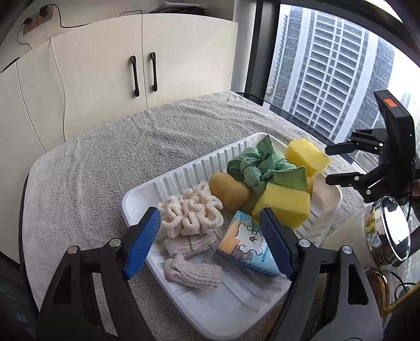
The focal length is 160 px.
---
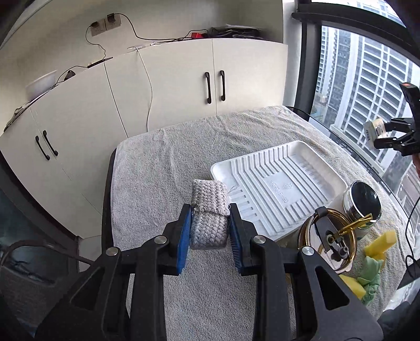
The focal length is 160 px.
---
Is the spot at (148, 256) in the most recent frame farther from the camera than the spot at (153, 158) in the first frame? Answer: No
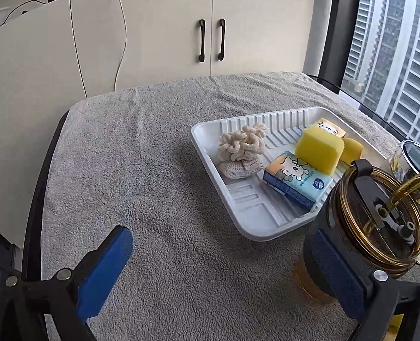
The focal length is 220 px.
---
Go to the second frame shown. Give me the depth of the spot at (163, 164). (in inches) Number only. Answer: 15.6
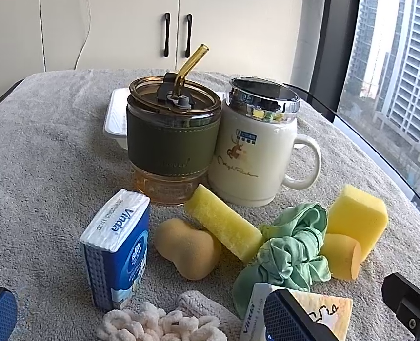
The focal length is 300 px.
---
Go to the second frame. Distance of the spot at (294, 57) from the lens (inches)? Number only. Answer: 22.3
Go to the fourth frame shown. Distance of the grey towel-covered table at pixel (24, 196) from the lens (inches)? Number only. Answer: 10.8
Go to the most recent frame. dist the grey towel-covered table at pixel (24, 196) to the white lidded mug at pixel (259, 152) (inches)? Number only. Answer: 9.7
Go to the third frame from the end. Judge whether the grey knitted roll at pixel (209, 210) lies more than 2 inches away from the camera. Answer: Yes
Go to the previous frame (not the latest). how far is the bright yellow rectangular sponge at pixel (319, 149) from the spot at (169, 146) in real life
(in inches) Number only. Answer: 8.4
